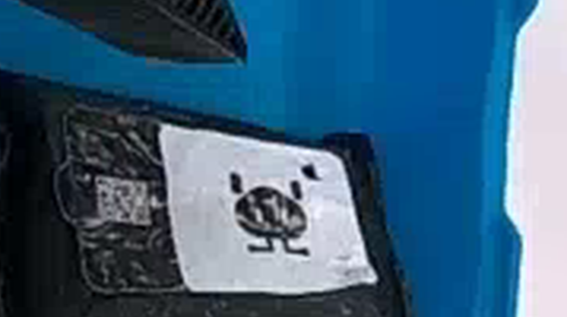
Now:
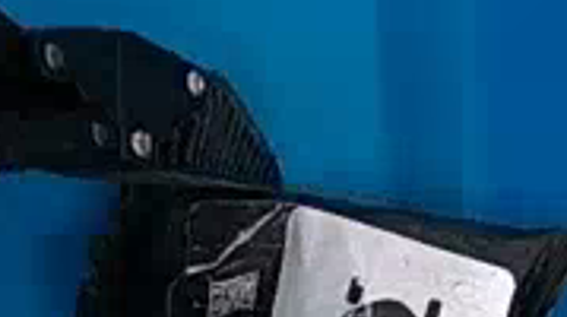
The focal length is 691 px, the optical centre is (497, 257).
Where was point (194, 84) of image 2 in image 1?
moved
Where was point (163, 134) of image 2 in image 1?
moved
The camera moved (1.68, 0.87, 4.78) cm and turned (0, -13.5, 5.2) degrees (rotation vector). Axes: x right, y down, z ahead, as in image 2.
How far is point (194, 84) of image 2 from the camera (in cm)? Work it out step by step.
Same point in image 1: it moved, so can't triangulate
Estimated depth ≈ 15.3 cm
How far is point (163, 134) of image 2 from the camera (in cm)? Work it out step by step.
Same point in image 1: it moved, so can't triangulate
Estimated depth ≈ 14.6 cm
